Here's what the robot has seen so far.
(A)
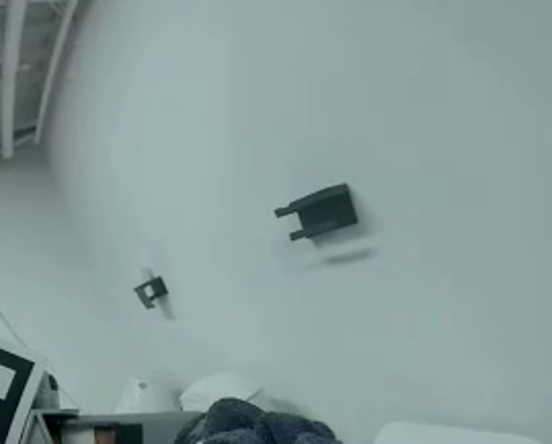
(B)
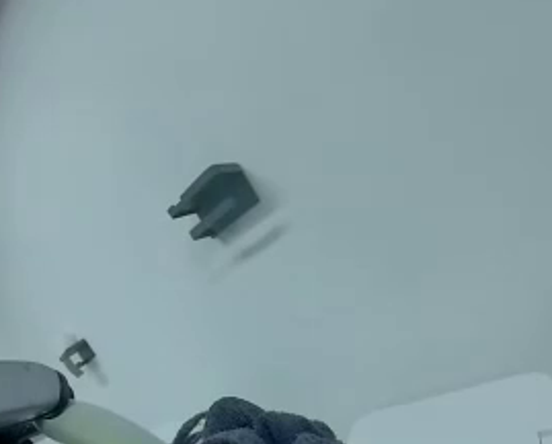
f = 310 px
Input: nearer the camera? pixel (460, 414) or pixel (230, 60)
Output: pixel (460, 414)
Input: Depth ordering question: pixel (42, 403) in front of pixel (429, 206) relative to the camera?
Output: yes
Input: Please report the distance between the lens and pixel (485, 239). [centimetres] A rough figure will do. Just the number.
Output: 51
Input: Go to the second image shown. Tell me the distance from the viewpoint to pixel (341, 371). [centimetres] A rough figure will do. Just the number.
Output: 68
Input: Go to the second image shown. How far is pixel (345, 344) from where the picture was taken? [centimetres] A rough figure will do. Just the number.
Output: 67
